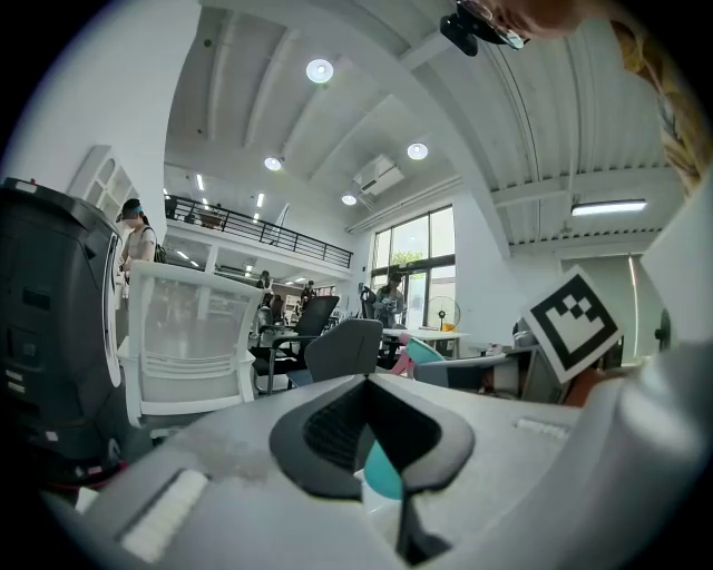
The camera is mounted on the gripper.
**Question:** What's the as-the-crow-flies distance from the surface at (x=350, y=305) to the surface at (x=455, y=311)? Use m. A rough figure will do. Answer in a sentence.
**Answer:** Measured in 3D, the distance from the surface at (x=350, y=305) to the surface at (x=455, y=311) is 3.41 m.

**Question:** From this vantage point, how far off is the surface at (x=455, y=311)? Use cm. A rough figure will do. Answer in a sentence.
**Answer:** The camera is separated from the surface at (x=455, y=311) by 356 cm.

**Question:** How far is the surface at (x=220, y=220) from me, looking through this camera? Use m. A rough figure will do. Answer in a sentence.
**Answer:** The surface at (x=220, y=220) sits 4.24 m from the camera.

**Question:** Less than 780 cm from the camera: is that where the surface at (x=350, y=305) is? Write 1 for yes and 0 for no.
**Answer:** 1

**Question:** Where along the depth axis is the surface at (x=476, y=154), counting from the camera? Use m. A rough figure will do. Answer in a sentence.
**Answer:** The distance between the lens and the surface at (x=476, y=154) is 1.23 m.

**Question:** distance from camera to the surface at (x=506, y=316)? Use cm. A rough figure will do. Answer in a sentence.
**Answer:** The estimated depth of the surface at (x=506, y=316) from the camera is 273 cm.

